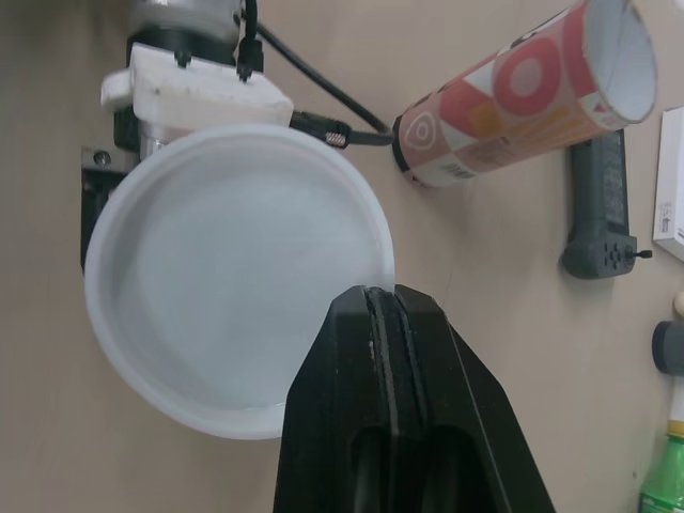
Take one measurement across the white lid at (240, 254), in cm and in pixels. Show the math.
Real span ~ 6.9 cm
Endpoints: (138, 391), (324, 145)
Apparent span = sqrt((324 - 138)**2 + (391 - 145)**2) = 308 px
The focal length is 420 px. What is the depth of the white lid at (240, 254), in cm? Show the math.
Distance = focal length * real span / apparent span = 420 * 6.9 / 308 = 9.4 cm
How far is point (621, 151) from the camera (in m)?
0.422
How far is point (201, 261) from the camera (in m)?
0.102
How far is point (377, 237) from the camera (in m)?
0.103
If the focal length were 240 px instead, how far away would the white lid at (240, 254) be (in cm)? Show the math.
Distance = focal length * real span / apparent span = 240 * 6.9 / 308 = 5.4 cm
